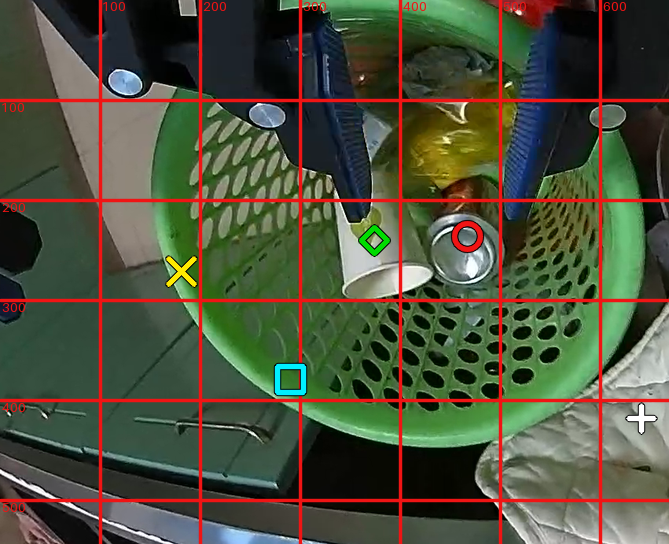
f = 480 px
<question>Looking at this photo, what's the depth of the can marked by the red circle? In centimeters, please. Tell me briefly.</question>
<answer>35.2 centimetres.</answer>
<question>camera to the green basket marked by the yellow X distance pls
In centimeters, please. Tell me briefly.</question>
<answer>Looks like 30.4 centimetres.</answer>
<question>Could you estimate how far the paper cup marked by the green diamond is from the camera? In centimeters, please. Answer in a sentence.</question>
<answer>It's roughly 34.7 centimetres from the lens.</answer>
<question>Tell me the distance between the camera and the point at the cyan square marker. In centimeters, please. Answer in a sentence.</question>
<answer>I'd say 32.8 centimetres.</answer>
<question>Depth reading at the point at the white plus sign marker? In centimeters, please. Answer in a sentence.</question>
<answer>The depth is 29.2 centimetres.</answer>
